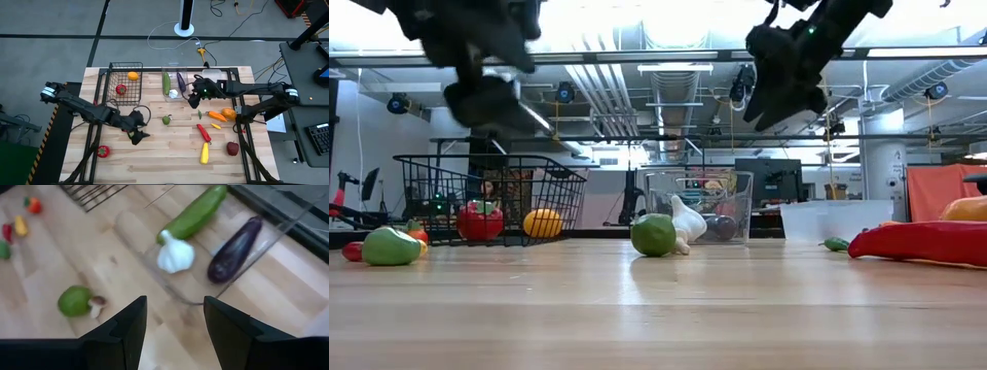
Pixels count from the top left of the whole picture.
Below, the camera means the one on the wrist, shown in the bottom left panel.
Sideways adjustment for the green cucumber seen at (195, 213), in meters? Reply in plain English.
Lining my fingers up with the green cucumber seen at (195, 213) takes a sideways move of 0.04 m to the right.

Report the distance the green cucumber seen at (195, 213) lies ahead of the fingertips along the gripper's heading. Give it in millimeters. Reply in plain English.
For the fingertips to be even with the green cucumber seen at (195, 213), the arm must advance 211 mm.

